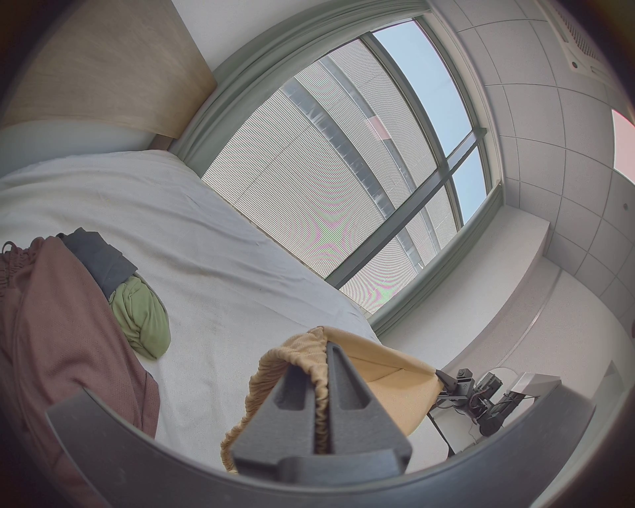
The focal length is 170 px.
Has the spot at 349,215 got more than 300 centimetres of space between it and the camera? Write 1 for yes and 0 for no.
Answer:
0
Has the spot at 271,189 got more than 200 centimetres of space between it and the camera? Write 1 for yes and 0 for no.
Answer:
0
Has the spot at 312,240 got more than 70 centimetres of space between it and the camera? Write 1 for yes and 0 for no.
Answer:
1
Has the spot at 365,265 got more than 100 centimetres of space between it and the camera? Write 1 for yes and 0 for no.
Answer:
1
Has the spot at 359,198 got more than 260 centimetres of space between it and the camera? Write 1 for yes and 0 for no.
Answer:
0
